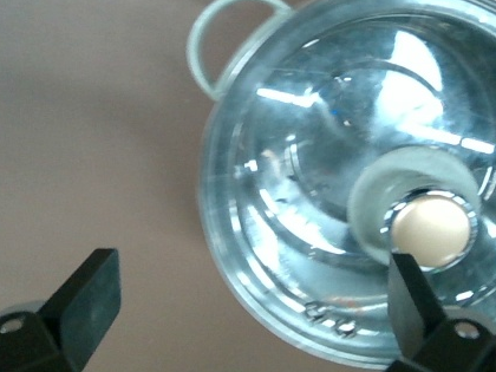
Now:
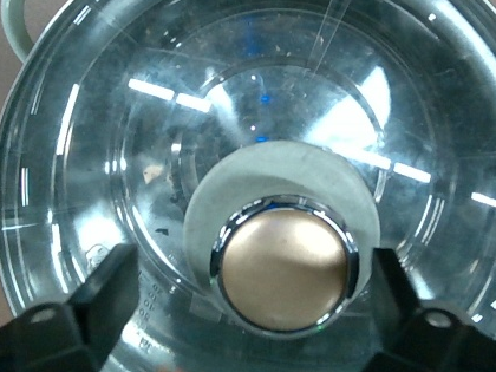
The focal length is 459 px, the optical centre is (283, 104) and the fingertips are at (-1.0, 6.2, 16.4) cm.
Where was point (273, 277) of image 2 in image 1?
[426, 238]
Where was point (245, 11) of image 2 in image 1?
[341, 33]
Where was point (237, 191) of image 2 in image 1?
[390, 184]
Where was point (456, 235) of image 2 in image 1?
out of view
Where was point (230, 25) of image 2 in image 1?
[329, 43]
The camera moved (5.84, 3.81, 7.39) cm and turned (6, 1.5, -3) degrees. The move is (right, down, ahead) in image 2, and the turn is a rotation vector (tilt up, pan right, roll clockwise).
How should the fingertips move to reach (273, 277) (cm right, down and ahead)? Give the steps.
Match in image 1: (426, 238)
Lens distortion: small
With the camera's turn undone = (426, 238) rotated by (-6, -1.5, 3) degrees = (409, 298)
Shift in x = 409 - 273 = 136 px
Pixels from centre = 409 - 283 = 126 px
Depth = (focal length * move right - pixels from centre * move ahead) / shift = (459 * 5.84 - 126 * 7.39) / 136 = (2680.56 - 931.14) / 136 = 1749.42 / 136 = 12.9 cm
Right of the camera = (x - centre x) * depth / focal length = (273 - 283) * 12.9 / 459 = -0.3 cm
Down from the camera = (y - centre y) * depth / focal length = (277 - 104) * 12.9 / 459 = 4.9 cm
From the fingertips = (right, down, depth) - fingertips = (-0.3, 4.9, 12.9) - (-1.0, 6.2, 16.4) = (0.7, -1.3, -3.5) cm
Between the fingers? maybe
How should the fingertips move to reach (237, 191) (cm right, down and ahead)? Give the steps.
Match in image 1: (390, 184)
Lens distortion: small
With the camera's turn undone = (390, 184) rotated by (-6, -1.5, 3) degrees = (374, 239)
Shift in x = 374 - 237 = 137 px
Pixels from centre = 374 - 283 = 91 px
Depth = (focal length * move right - pixels from centre * move ahead) / shift = (459 * 5.84 - 91 * 7.39) / 137 = (2680.56 - 672.49) / 137 = 2008.07 / 137 = 14.7 cm
Right of the camera = (x - centre x) * depth / focal length = (237 - 283) * 14.7 / 459 = -1.5 cm
Down from the camera = (y - centre y) * depth / focal length = (191 - 104) * 14.7 / 459 = 2.8 cm
From the fingertips = (right, down, depth) - fingertips = (-1.5, 2.8, 14.7) - (-1.0, 6.2, 16.4) = (-0.5, -3.4, -1.7) cm
Between the fingers? no
